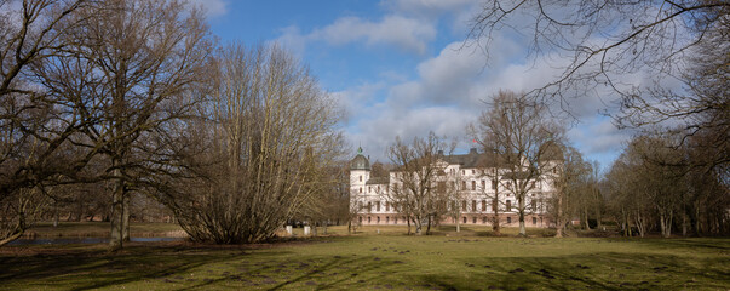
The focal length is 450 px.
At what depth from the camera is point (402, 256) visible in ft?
61.3

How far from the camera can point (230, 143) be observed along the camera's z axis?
25.7 metres

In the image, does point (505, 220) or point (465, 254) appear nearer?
point (465, 254)

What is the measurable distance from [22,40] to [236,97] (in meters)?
15.5

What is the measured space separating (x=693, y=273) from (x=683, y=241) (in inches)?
656

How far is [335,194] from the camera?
50.8m

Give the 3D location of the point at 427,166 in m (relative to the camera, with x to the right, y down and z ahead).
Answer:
(6.16, 2.07, 43.66)

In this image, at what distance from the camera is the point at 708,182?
2367 centimetres

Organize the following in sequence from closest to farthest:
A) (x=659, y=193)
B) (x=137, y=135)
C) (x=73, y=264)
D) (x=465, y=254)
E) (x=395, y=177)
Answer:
(x=73, y=264), (x=137, y=135), (x=465, y=254), (x=659, y=193), (x=395, y=177)

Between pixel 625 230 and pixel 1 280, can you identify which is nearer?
pixel 1 280

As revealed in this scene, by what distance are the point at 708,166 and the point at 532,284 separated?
192 inches

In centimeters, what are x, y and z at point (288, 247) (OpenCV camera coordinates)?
(-408, 547, 2384)

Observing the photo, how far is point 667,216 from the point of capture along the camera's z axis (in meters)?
40.2

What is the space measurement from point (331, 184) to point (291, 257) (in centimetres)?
1535

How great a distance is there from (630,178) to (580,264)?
29.6m

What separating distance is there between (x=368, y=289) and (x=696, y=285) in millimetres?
7650

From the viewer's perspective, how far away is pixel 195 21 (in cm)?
2012

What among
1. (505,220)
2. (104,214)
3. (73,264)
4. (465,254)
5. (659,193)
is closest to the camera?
(73,264)

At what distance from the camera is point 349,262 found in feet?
52.6

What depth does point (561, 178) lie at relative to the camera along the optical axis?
3862cm

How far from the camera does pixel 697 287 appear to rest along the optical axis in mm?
10016

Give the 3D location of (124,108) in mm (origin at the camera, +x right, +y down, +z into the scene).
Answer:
(-7954, -1219, 14719)

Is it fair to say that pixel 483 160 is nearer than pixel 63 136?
No
